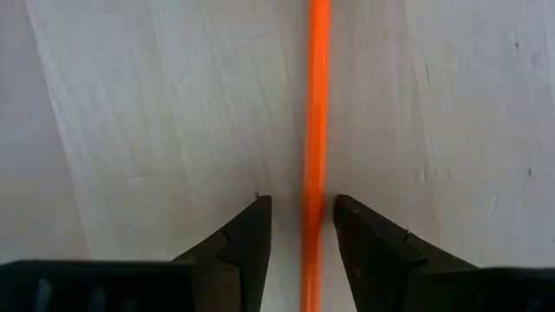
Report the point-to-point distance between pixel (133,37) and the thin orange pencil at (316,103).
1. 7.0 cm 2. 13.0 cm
1. 7.0 cm
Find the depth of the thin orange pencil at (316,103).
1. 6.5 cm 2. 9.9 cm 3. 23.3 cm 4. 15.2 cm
2. 9.9 cm
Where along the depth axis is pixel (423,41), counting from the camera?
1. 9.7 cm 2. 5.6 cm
1. 9.7 cm
